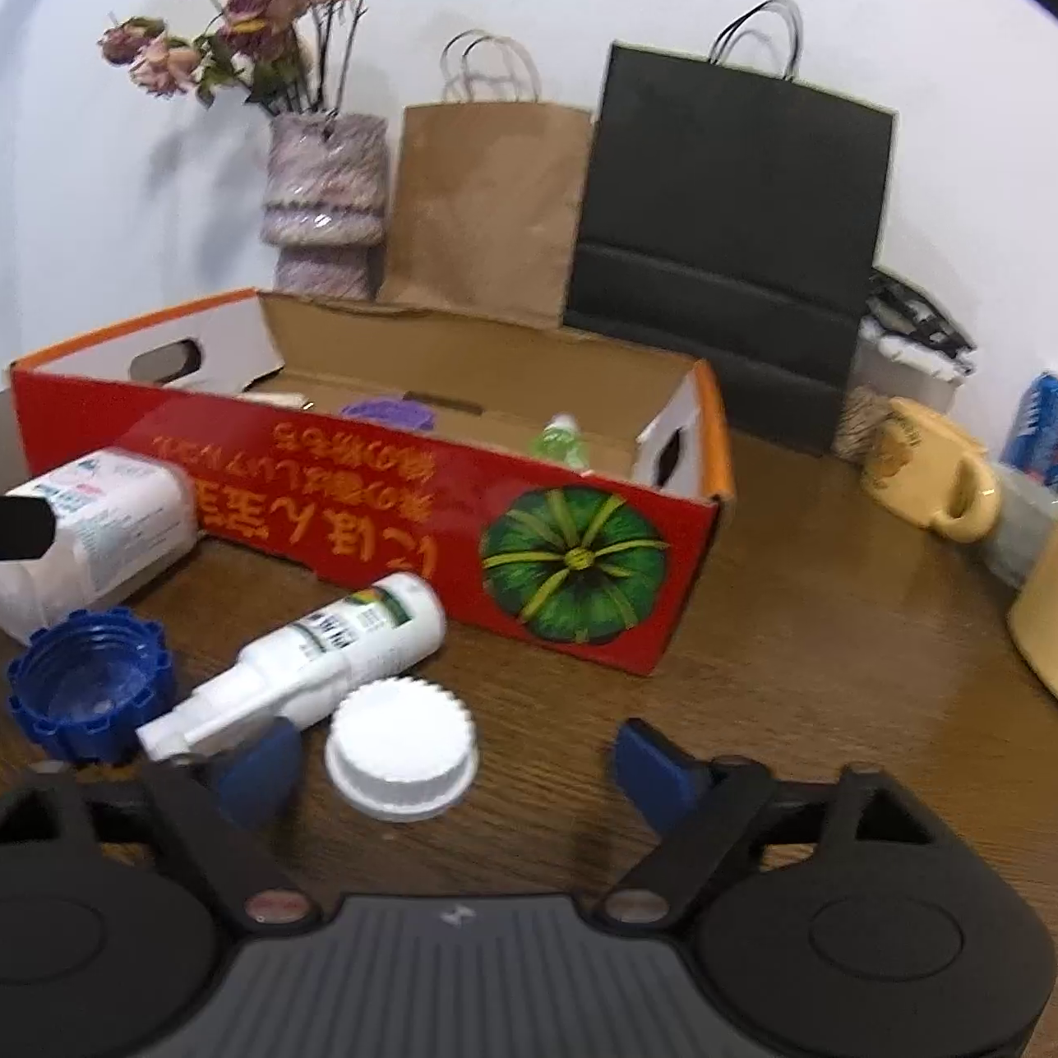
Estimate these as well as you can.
Determine whether the small white bottle at pixel [300, 670] is narrower than 1 cm.
(A) No
(B) Yes
Answer:
A
distance from the yellow mug at pixel [926, 469] to the small white bottle at pixel [300, 670]?
(A) 100.5 cm
(B) 220.4 cm
(C) 20.9 cm
(D) 45.8 cm
Answer:
D
How much distance separates the camera from the small white bottle at pixel [300, 670]?
(A) 31.4 cm
(B) 16.1 cm
Answer:
B
